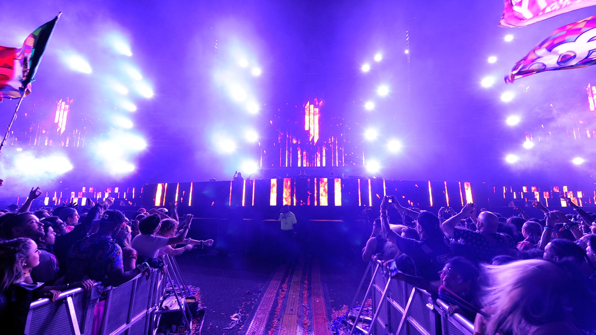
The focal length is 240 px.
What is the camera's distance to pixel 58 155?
2302 centimetres

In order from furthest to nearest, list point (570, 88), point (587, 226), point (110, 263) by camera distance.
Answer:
1. point (570, 88)
2. point (587, 226)
3. point (110, 263)

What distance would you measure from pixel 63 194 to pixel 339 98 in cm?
2698

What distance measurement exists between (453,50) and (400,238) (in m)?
18.7

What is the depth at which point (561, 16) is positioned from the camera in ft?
46.8

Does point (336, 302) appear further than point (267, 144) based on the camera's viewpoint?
No

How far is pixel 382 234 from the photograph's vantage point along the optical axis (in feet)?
15.8

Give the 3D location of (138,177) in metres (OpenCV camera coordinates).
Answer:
(-14.60, 0.92, 21.72)

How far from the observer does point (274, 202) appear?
43.1 feet

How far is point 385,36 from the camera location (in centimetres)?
1752

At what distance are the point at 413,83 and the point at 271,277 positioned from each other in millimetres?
17787

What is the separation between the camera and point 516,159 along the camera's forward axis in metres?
17.2

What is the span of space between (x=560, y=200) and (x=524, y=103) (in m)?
6.86

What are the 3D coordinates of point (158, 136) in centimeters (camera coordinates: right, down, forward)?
(-1274, -286, 2170)

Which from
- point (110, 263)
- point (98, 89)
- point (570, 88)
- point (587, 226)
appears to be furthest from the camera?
point (98, 89)

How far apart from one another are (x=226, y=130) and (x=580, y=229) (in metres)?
21.3

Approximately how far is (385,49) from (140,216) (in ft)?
62.5

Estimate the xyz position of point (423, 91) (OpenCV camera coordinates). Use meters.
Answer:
(9.79, -5.94, 18.53)

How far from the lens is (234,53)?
19.1 m

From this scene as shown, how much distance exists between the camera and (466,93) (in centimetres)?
1759

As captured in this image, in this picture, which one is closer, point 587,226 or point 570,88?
point 587,226

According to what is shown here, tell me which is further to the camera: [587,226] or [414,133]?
[414,133]

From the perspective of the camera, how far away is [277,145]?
2028cm
